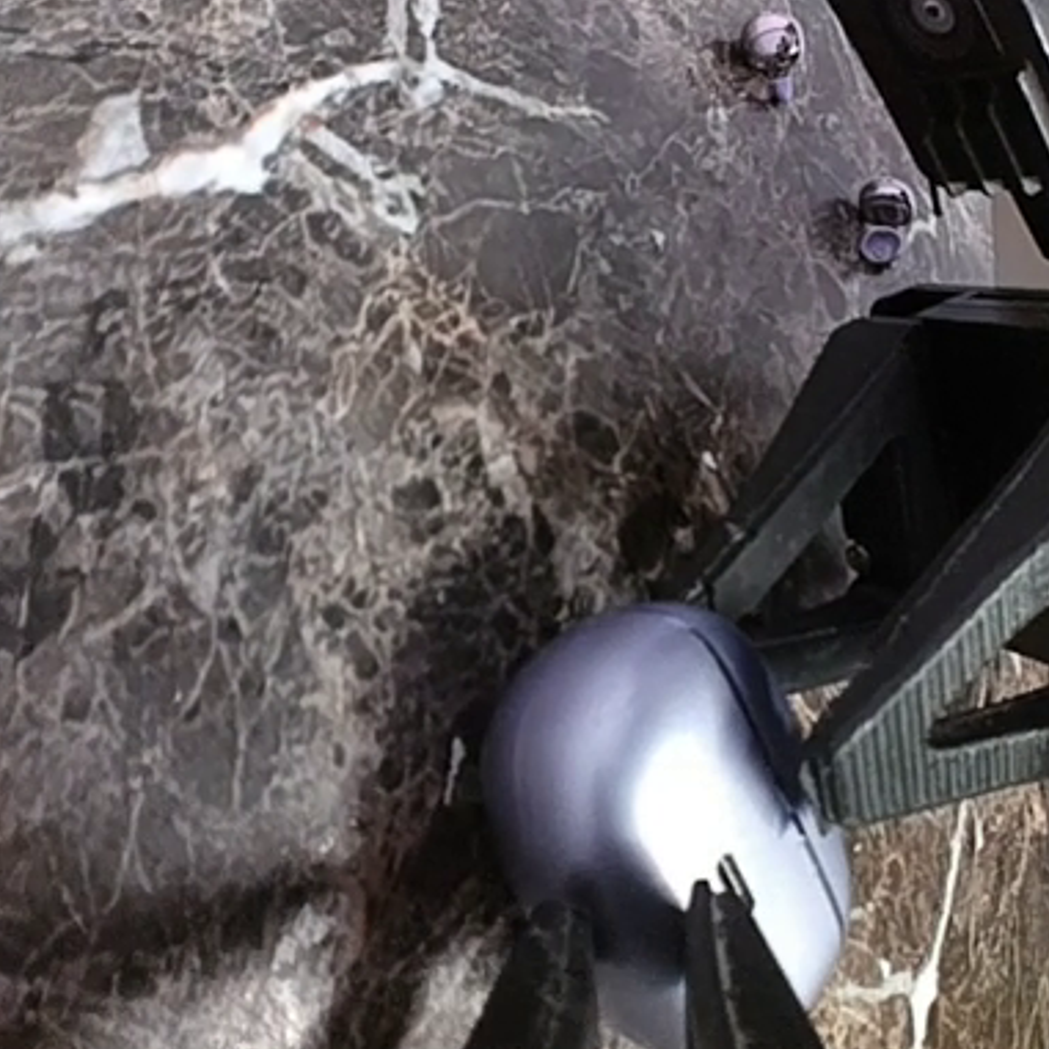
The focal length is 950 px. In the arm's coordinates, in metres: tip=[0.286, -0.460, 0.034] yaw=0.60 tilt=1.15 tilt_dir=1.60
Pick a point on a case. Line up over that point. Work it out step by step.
Case: pixel (642, 788)
Going straight down, the gripper lands at: (641, 934)
Offset right in the image ≈ -0.002 m
Offset up in the image ≈ 0.016 m
Image right, in the arm's axes = (cos(yaw), sin(yaw)) = (cos(0.60), sin(0.60)) = (0.825, 0.565)
Image up, in the arm's axes = (-sin(yaw), cos(yaw)) = (-0.565, 0.825)
Move = offset right × image right + offset up × image up = -0.002 × (0.825, 0.565) + 0.016 × (-0.565, 0.825) = (-0.011, 0.012) m
Goal = tip + move = (0.286, -0.460) + (-0.011, 0.012) = (0.275, -0.448) m
Length of the move = √((-0.011)² + 0.012²) = 0.016 m
Lined up before moving (within 0.02 m)? 0.016 < 0.02, so yes
